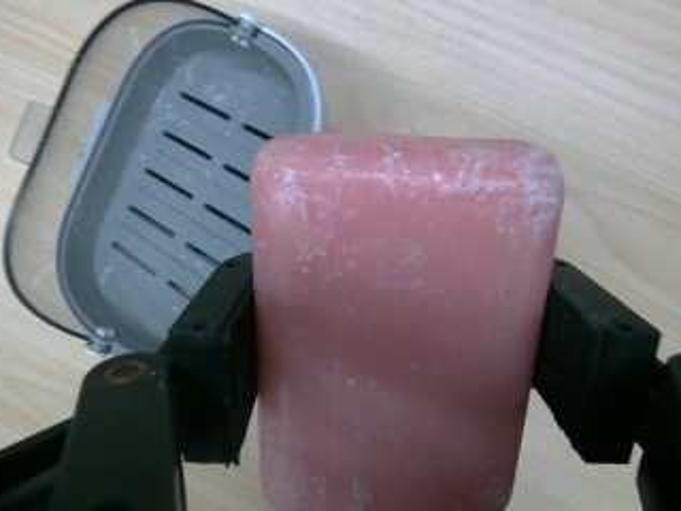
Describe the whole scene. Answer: A black gripper holds a pink bar of soap with whitish marks close to the camera. Behind it, an open grey soap dish with drainage slots and a see-through lid lies on a light wood-grain surface.
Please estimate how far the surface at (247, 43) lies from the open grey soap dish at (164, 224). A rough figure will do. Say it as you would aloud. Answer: seven centimetres
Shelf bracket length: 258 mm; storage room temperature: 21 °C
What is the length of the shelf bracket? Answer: 258 mm
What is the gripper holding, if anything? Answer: A pink bar of soap
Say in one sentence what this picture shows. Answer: A pink soap bar is gripped between two black jaws above a pale wooden surface, with an open grey soap dish nearby.
